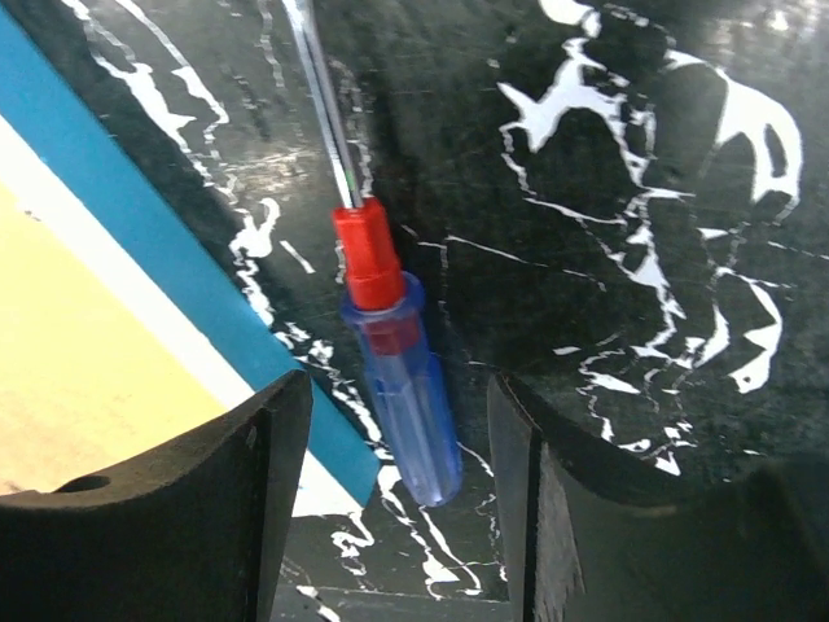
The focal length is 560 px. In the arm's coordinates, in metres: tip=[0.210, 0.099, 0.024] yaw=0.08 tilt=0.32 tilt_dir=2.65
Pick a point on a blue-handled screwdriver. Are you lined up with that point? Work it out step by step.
Blue-handled screwdriver: at (411, 415)
Going straight down, the gripper lands at: (395, 383)
Gap right in the picture ≈ 0.005 m
Gap up in the picture ≈ -0.009 m
Picture right, in the arm's axes = (cos(yaw), sin(yaw)) = (cos(0.08), sin(0.08)) = (0.997, 0.080)
Picture up, in the arm's axes = (-sin(yaw), cos(yaw)) = (-0.080, 0.997)
Move = gap right × picture right + gap up × picture up = 0.005 × (0.997, 0.080) + (-0.009) × (-0.080, 0.997) = (0.006, -0.009) m
Target = tip + move = (0.210, 0.099) + (0.006, -0.009) = (0.216, 0.090) m
Distance to move = √(0.006² + (-0.009)²) = 0.011 m
Lined up (within 0.02 m)? 0.011 < 0.02, so yes
